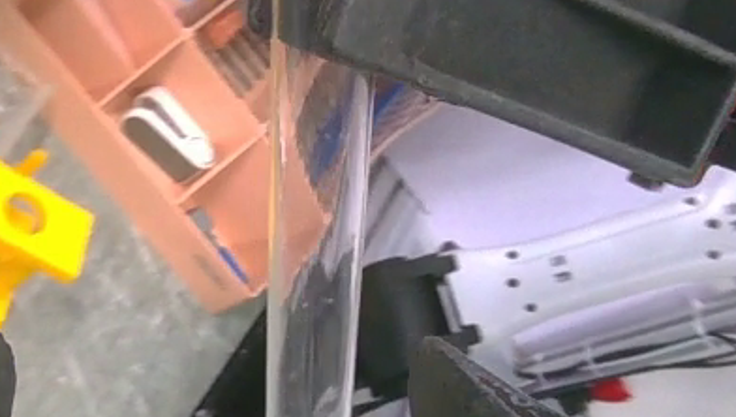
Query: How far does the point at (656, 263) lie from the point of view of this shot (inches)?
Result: From where the picture was taken, the point at (656, 263) is about 20.4 inches away.
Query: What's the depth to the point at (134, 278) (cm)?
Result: The depth of the point at (134, 278) is 51.9 centimeters.
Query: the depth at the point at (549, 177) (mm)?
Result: From the viewpoint of this photo, the point at (549, 177) is 800 millimeters away.
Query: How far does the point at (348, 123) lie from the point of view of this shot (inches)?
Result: From the viewpoint of this photo, the point at (348, 123) is 5.4 inches away.
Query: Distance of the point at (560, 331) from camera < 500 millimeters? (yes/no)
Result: no
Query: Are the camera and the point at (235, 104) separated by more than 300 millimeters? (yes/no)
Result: yes
